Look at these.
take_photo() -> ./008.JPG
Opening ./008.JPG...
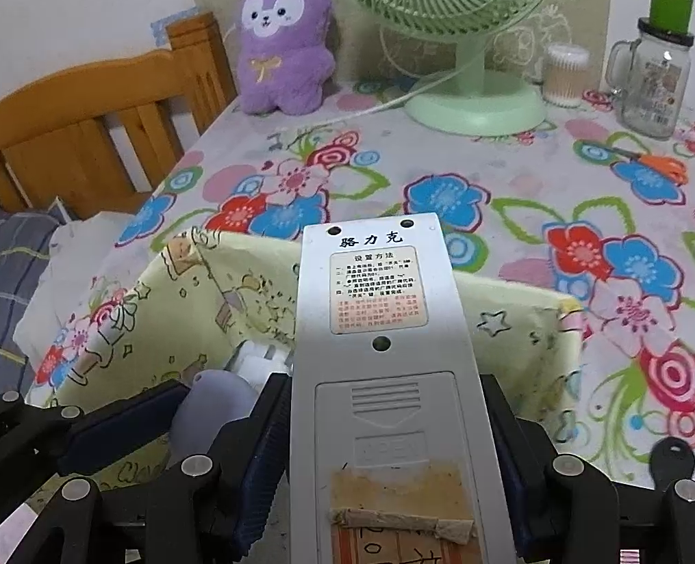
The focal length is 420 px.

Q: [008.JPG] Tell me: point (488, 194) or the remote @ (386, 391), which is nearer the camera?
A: the remote @ (386, 391)
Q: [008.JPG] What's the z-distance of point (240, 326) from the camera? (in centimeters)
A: about 25.2 cm
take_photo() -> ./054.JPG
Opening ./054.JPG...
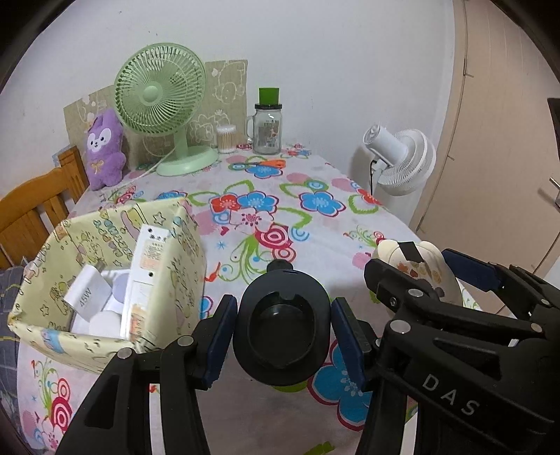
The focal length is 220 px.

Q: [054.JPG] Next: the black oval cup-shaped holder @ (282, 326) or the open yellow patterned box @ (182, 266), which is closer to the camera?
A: the black oval cup-shaped holder
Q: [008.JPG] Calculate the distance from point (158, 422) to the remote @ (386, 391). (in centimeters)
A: about 9.2 cm
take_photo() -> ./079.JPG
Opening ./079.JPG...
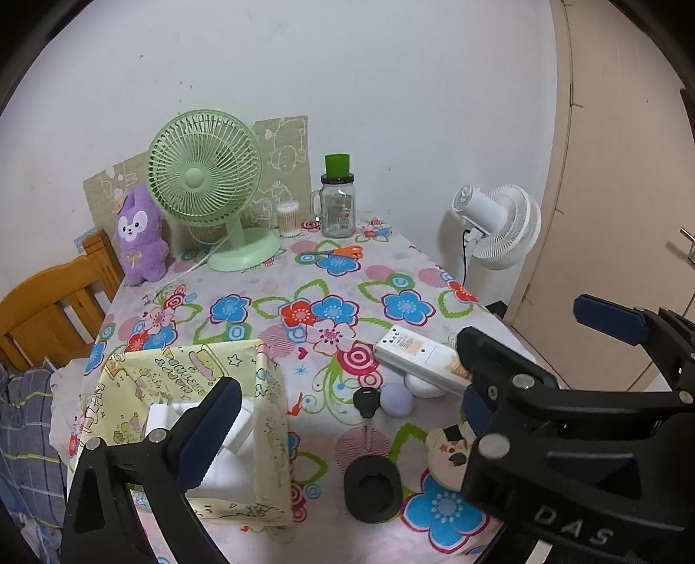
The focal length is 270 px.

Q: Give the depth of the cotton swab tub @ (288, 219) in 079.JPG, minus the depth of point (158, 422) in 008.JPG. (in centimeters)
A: 45.1 cm
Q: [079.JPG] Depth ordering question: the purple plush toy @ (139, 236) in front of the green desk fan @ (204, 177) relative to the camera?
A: no
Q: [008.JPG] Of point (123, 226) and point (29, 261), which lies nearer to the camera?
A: point (123, 226)
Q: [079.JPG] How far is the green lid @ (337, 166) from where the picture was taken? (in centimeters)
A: about 49.8 cm
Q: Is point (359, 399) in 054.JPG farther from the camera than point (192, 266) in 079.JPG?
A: no
